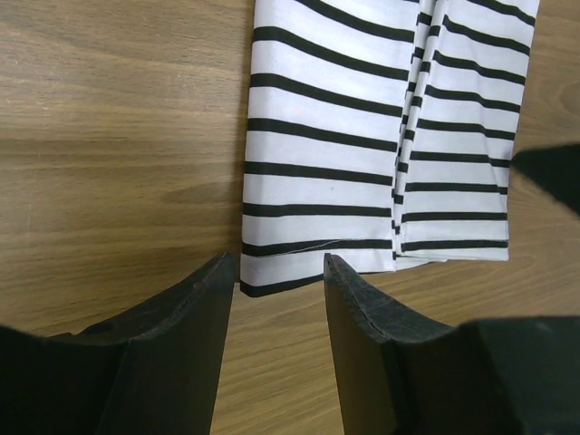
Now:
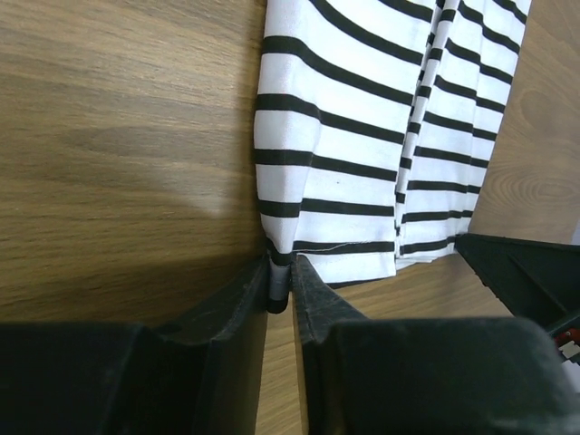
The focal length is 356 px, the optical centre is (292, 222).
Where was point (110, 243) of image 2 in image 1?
[195, 261]
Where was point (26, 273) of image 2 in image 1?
[148, 283]
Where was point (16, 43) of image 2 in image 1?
[137, 146]
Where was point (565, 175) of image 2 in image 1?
out of view
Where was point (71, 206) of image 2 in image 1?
[170, 239]
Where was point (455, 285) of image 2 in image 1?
[505, 280]
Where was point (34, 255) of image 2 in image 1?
[152, 271]
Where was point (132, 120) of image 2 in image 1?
[204, 178]
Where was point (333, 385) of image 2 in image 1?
on the gripper
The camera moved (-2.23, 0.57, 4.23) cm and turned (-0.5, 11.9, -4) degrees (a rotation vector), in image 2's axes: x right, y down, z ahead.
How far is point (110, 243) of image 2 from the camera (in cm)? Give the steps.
Match in image 1: (195, 261)
Lens distortion: small
Corrected for the turn = (195, 261) rotated by (0.5, -11.9, 4) degrees = (107, 251)
Shift in y = 251 - 243 = 8 px, too small to triangulate
Estimated depth ≈ 11.0 cm
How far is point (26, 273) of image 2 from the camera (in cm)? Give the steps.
Match in image 1: (148, 283)
Lens distortion: small
Corrected for the turn = (148, 283) rotated by (0.5, -11.9, 4) degrees = (48, 273)
Shift in x = 48 - 26 = 22 px
Pixels from centre = 48 - 292 = -244 px
Depth = (focal length * move right - pixels from centre * move ahead) / shift = (356 * (-2.23) - (-244) * 4.23) / 22 = (-793.88 - (-1032.12)) / 22 = 238.24 / 22 = 10.8 cm
